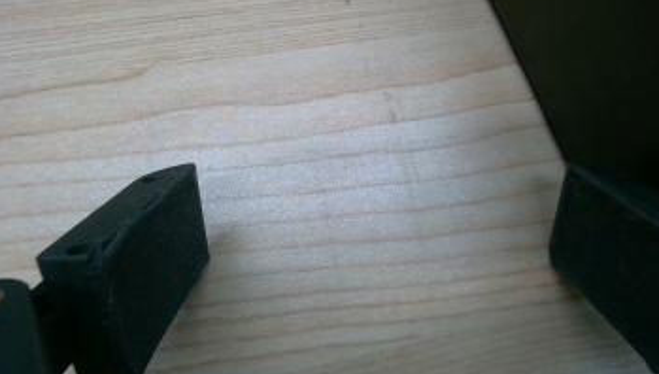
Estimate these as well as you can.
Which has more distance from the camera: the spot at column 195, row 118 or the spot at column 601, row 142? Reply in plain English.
Out of the spot at column 601, row 142 and the spot at column 195, row 118, the one further from the camera is the spot at column 195, row 118.
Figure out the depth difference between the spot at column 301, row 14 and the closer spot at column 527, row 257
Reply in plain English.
Subtracting the depth of the spot at column 527, row 257 from that of the spot at column 301, row 14 gives 3.6 cm.
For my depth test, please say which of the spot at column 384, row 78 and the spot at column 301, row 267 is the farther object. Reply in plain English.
Of the spot at column 384, row 78 and the spot at column 301, row 267, the camera is farther from the spot at column 384, row 78.
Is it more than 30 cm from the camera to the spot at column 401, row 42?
No
